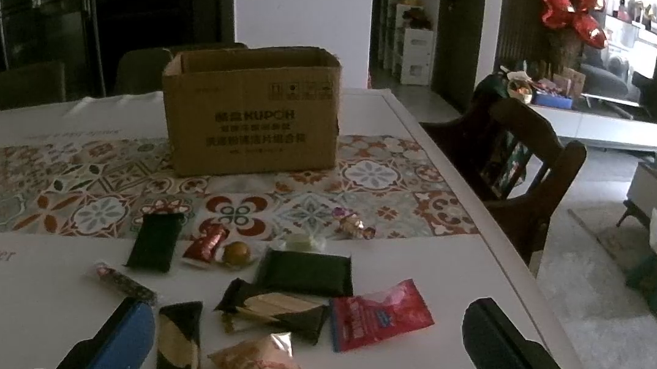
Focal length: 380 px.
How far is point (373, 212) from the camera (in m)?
0.449
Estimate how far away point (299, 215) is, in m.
0.440
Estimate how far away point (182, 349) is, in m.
0.263
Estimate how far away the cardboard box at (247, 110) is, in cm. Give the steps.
Physical size ~ 22.3 cm
Endpoints: (166, 114), (338, 106)
Size in pixels = sqrt((338 - 166)**2 + (114 - 106)**2) = 172 px
Distance = focal length * physical size / size in pixels = 380 * 22.3 / 172 = 49.3 cm
